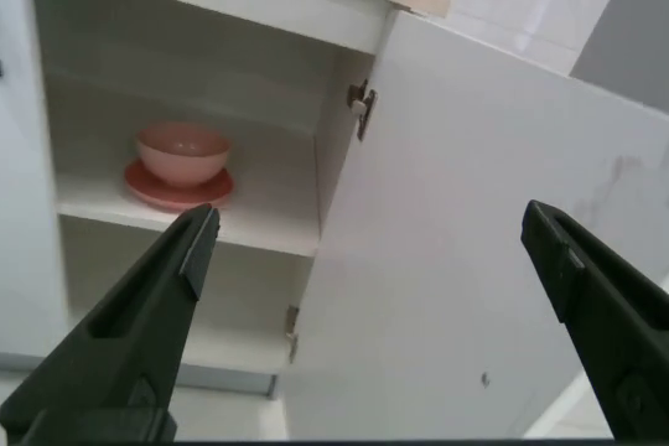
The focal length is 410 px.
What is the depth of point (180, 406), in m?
0.75
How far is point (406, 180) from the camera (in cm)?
36.8
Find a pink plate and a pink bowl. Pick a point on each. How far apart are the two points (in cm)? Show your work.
Pink plate: pixel (174, 198), depth ≈ 58.5 cm
Pink bowl: pixel (181, 167), depth ≈ 59.5 cm
Difference across the image ≈ 4.6 cm
Depth difference = 59.5 - 58.5 = 1.0 cm
Distance = √(difference across the image² + depth difference²) = √(4.6² + 1.0²) = 4.7 cm
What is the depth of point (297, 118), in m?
0.97
